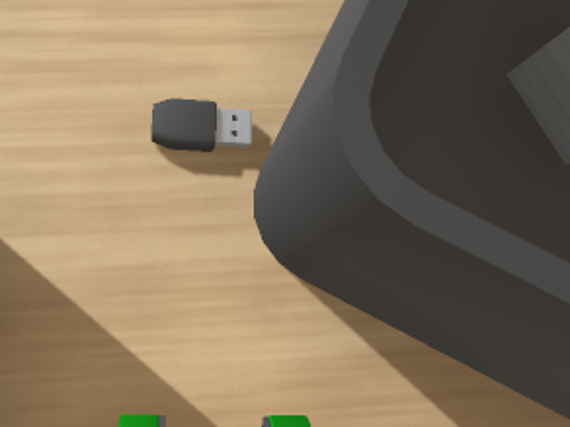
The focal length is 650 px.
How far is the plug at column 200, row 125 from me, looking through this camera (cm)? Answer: 21
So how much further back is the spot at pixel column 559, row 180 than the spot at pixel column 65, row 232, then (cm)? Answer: 4
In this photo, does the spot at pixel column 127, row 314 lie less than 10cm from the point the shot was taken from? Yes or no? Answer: No
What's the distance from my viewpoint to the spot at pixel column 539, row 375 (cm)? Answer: 19
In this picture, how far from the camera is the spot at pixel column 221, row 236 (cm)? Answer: 21
